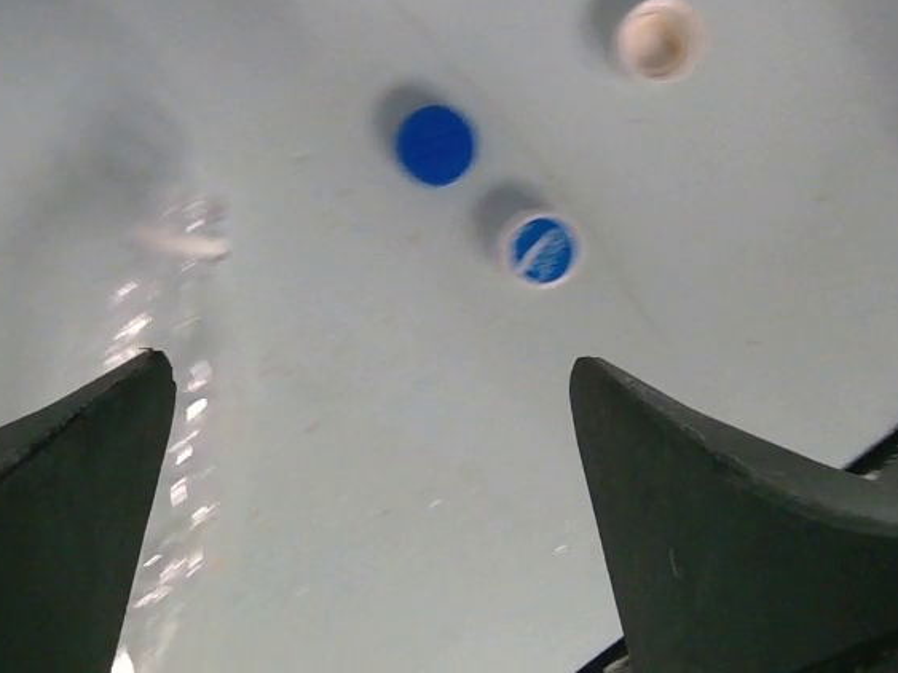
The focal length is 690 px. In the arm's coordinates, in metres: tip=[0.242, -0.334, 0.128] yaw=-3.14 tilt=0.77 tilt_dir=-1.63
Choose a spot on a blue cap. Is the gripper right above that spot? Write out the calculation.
Blue cap: at (436, 139)
Spot straight below the gripper: (353, 301)
Gap right in the image: about 0.030 m
Gap up in the image: about 0.062 m
Image right, in the arm's axes = (cos(yaw), sin(yaw)) = (cos(-3.14), sin(-3.14)) = (-1.000, -0.002)
Image up, in the arm's axes = (-sin(yaw), cos(yaw)) = (0.002, -1.000)
Move = gap right * image right + gap up * image up = 0.030 * (-1.000, -0.002) + 0.062 * (0.002, -1.000) = (-0.030, -0.062) m
New position = tip + move = (0.242, -0.334) + (-0.030, -0.062) = (0.212, -0.396) m
Distance to move = sqrt((-0.030)^2 + (-0.062)^2) = 0.069 m
Lined up (within 0.02 m)? 0.069 >= 0.02, so no
